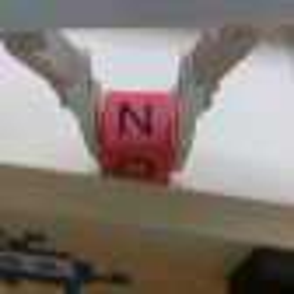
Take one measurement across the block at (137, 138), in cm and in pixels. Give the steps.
Physical size ≈ 3.3 cm
Opposite edges: (103, 138), (169, 138)
Size in the image = 169 − 103 = 66 px
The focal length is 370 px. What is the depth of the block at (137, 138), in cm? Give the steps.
Depth = focal length × physical size / size in the image = 370 × 3.3 / 66 = 18.5 cm
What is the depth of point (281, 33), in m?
0.287
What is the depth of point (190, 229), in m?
0.118
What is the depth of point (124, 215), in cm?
11.9
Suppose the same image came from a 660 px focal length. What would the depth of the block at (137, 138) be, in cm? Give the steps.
Depth = focal length × physical size / size in the image = 660 × 3.3 / 66 = 33.0 cm
